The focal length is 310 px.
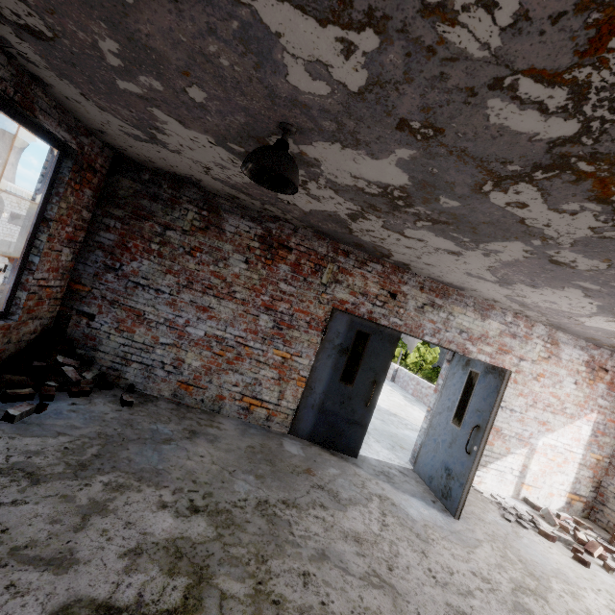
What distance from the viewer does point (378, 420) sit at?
761cm

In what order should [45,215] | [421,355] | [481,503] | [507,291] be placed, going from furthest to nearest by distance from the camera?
1. [421,355]
2. [481,503]
3. [507,291]
4. [45,215]

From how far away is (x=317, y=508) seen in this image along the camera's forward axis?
11.1 feet

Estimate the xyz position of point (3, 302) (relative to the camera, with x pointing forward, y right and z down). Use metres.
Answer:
(3.62, -3.59, -0.06)

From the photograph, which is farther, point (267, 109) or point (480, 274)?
point (480, 274)

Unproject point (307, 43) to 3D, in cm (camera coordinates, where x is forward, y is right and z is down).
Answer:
(142, 0, -122)

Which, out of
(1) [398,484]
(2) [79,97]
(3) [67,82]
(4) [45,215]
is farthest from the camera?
(1) [398,484]

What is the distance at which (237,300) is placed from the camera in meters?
4.79

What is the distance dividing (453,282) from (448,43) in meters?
4.13

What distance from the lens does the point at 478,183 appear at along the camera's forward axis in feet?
6.65

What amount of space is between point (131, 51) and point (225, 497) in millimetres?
3690

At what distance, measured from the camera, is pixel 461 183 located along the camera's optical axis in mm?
2094

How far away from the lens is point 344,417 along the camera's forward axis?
16.4ft

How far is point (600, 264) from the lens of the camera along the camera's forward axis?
256 centimetres

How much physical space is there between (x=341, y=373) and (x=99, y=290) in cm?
387

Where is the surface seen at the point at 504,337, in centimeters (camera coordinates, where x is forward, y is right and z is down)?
(550, 351, 54)

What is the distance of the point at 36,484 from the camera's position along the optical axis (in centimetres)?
245

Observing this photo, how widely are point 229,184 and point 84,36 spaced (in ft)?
6.77

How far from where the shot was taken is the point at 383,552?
308 cm

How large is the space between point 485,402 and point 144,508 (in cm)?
431

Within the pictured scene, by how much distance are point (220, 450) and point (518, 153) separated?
4.08 meters

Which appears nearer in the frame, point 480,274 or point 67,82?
point 67,82

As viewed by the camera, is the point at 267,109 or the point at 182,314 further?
the point at 182,314
